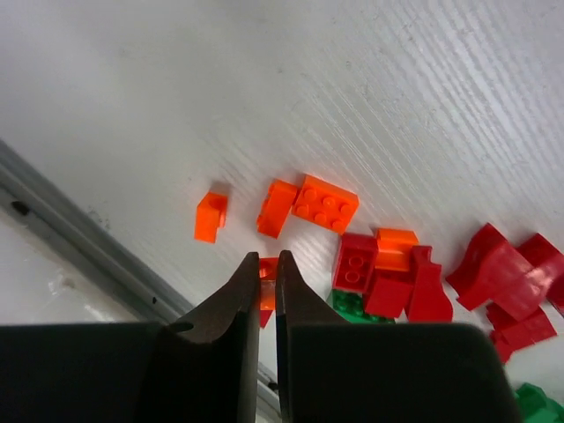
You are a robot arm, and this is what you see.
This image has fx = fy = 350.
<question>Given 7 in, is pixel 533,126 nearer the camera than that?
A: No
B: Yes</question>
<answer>B</answer>
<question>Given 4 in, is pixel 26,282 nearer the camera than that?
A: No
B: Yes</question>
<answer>A</answer>
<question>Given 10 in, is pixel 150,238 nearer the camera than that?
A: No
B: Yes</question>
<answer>B</answer>
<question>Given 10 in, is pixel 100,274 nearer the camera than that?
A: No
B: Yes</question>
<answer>B</answer>
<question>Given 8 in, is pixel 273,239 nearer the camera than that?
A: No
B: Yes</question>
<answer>B</answer>
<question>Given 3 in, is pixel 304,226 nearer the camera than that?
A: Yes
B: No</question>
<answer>B</answer>
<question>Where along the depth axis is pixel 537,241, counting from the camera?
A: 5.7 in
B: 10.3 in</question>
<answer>A</answer>
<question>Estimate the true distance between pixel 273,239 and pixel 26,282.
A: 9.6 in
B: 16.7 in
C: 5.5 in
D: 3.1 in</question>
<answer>C</answer>
